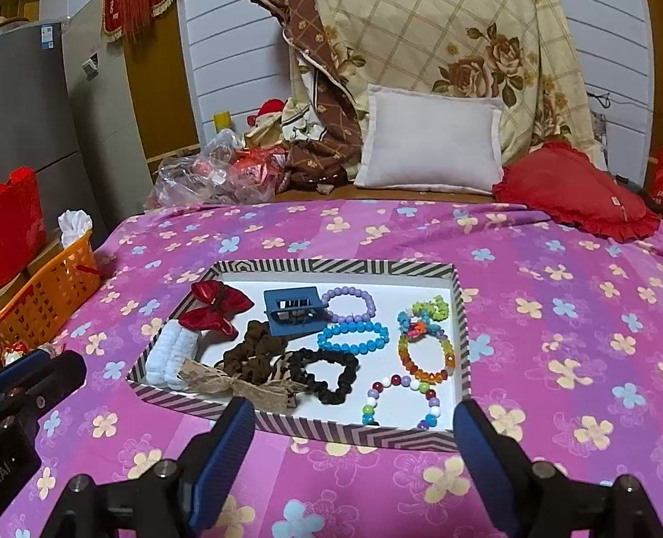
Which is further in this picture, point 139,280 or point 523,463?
point 139,280

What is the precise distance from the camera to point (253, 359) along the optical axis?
28.6 cm

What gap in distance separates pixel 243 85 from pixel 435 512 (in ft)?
4.292

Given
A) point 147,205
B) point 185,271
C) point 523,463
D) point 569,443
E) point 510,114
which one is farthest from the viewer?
point 147,205

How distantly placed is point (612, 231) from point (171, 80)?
5.004ft

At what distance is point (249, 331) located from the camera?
0.321m

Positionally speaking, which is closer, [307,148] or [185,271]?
[185,271]

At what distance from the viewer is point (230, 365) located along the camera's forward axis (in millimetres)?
284

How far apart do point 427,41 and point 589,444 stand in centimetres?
102.0

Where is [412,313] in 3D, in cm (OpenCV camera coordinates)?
(9.0, 4.8, 35.0)

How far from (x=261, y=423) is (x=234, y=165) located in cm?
85.5

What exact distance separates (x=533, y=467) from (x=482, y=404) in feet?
0.686

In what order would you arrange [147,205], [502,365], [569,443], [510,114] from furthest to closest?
[147,205] > [510,114] > [502,365] > [569,443]

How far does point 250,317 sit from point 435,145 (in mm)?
692

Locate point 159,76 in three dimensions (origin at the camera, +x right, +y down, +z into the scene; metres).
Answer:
(-0.724, -0.843, 1.059)

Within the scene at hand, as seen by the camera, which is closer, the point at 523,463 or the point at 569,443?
the point at 523,463

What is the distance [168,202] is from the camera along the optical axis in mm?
847

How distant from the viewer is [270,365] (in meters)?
0.310

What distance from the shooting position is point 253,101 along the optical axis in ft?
3.561

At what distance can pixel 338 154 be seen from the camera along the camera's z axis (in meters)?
0.865

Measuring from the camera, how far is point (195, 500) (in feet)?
0.196

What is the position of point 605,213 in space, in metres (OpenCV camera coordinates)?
(0.550, -0.141, 0.484)

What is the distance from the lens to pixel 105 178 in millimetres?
1435
